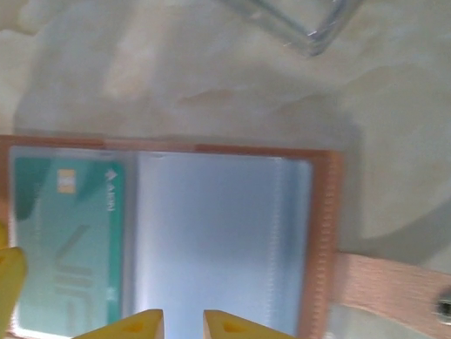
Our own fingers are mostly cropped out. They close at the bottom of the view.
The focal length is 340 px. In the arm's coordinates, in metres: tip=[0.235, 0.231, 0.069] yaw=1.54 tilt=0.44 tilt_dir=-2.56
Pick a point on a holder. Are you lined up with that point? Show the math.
Holder: at (326, 246)
Where the gripper would land: (216, 268)
Error right in the picture ≈ 0.044 m
Error up in the picture ≈ 0.010 m
Picture right, in the arm's axes = (cos(yaw), sin(yaw)) = (cos(1.54), sin(1.54)) = (0.031, 1.000)
Picture up, in the arm's axes = (-sin(yaw), cos(yaw)) = (-1.000, 0.031)
Move = error right × picture right + error up × picture up = 0.044 × (0.031, 1.000) + 0.010 × (-1.000, 0.031) = (-0.009, 0.044) m
Target = tip + move = (0.235, 0.231) + (-0.009, 0.044) = (0.226, 0.275) m
Length of the move = √((-0.009)² + 0.044²) = 0.045 m
Lined up (within 0.02 m)? 0.045 ≥ 0.02, so no
